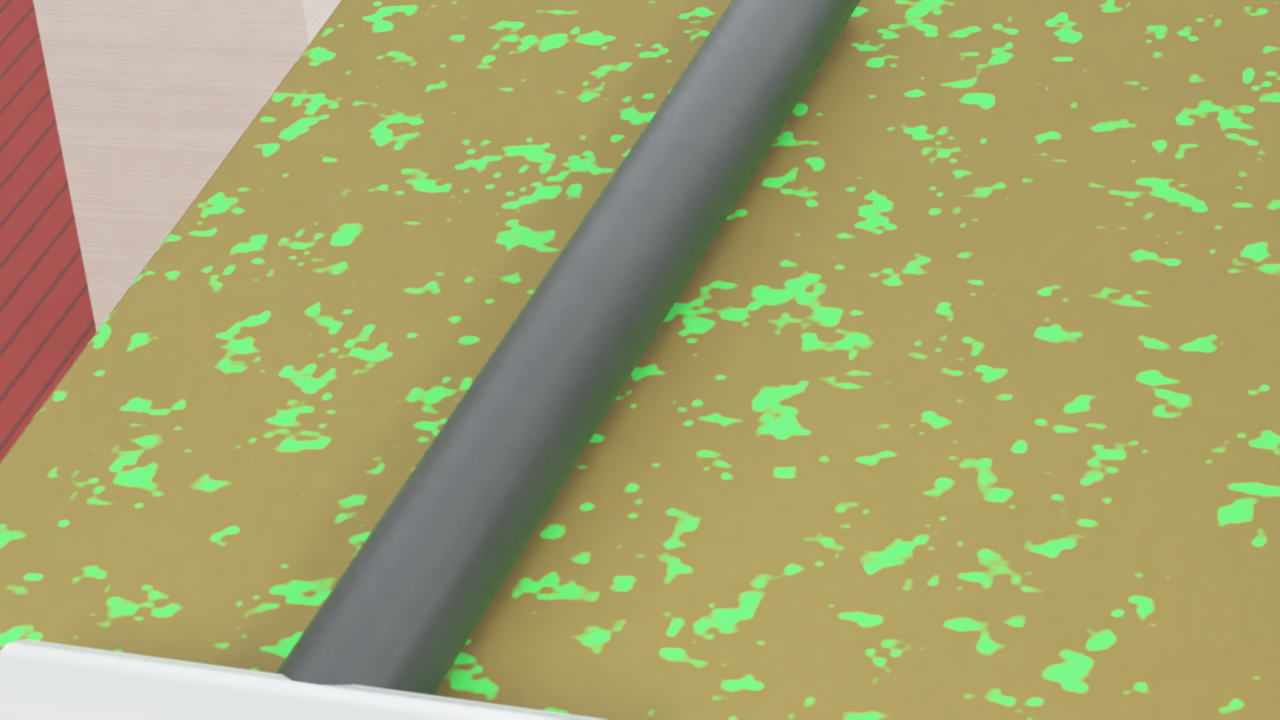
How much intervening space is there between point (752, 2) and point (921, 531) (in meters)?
0.18

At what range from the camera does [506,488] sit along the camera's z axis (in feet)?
2.13

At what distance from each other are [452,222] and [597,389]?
0.10m

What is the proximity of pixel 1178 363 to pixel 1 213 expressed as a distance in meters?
2.04

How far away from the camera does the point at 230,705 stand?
593 mm

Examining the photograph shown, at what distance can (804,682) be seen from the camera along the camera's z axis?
24.74 inches

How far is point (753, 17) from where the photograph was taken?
2.605ft

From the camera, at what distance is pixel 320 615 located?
2.025ft

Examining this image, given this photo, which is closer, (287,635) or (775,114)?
(287,635)

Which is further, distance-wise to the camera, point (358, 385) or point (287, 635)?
point (358, 385)

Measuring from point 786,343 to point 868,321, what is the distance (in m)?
0.02

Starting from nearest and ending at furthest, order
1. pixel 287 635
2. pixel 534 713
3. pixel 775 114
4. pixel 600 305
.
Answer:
pixel 534 713 < pixel 287 635 < pixel 600 305 < pixel 775 114

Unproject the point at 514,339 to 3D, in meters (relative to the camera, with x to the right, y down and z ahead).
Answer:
(-0.024, -0.004, 0.688)

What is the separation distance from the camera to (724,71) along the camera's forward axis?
0.77m

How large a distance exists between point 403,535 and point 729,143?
0.16m

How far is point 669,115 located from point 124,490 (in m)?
0.14

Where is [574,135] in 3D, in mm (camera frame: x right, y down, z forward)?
(-15, -50, 808)

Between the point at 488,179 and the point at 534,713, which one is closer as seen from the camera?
the point at 534,713

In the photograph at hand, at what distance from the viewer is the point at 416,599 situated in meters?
0.62

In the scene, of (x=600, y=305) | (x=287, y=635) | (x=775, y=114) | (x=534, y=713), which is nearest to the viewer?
(x=534, y=713)

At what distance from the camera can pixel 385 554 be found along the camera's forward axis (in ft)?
2.06

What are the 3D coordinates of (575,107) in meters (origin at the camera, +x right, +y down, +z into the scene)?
(-0.015, -0.057, 0.820)

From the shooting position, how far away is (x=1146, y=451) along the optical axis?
68.1 cm
